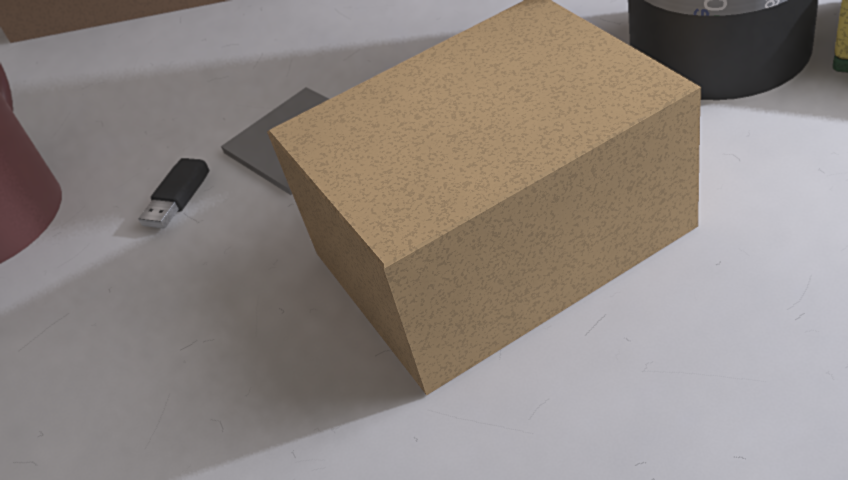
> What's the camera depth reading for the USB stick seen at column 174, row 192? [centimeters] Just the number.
38.4
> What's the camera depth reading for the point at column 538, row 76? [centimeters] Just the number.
29.8
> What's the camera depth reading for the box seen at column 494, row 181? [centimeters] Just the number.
26.5
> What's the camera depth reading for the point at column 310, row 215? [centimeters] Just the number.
31.6
